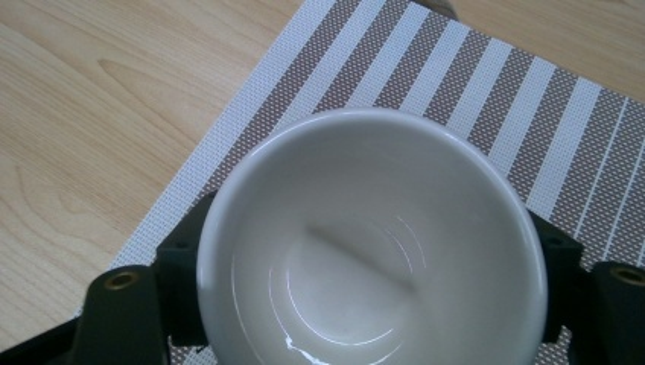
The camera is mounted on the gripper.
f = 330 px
### What's the distance to pixel (413, 66) from the camera position?
16.2 cm

### Find the depth of pixel (58, 196).
14.5 cm

### What's the distance to pixel (332, 55) from the camera position?
16.4 cm

### How far is pixel (201, 98) from me, looking through this camera?
15.8 cm

### From the viewpoint of this shot, is pixel (610, 139) under 40 cm away? Write 1 for yes and 0 for no.
1

### Quick check: how far is pixel (610, 139) from pixel (332, 55)?
13.6 cm

### Please tell me the depth of pixel (341, 99) as seen from the camera.
15.7 cm

### Estimate depth: pixel (309, 326).
9.6 cm

